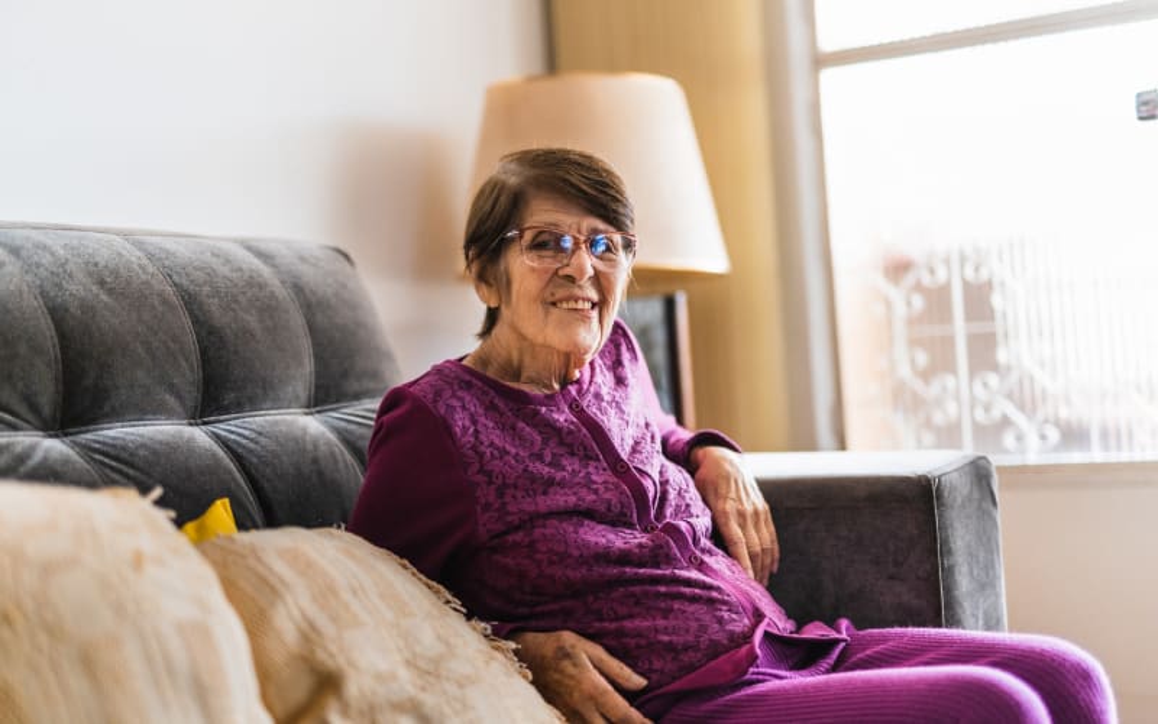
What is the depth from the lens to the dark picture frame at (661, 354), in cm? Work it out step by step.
Edge pixels: (674, 291), (685, 425)
Physical size across the view ≈ 29.5 cm
Size in the image = √((685 − 674)² + (425 − 291)²) = 134 px
Focal length ≈ 1220 px
Distance from the camera = focal length × physical size ÷ size in the image = 1220 × 29.5 ÷ 134 = 268.6 cm
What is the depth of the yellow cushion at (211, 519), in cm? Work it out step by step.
Edge pixels: (180, 529), (234, 514)
Physical size across the view ≈ 6.1 cm
Size in the image = √((234 − 180)² + (529 − 514)²) = 56 px
Distance from the camera = focal length × physical size ÷ size in the image = 1220 × 6.1 ÷ 56 = 132.9 cm
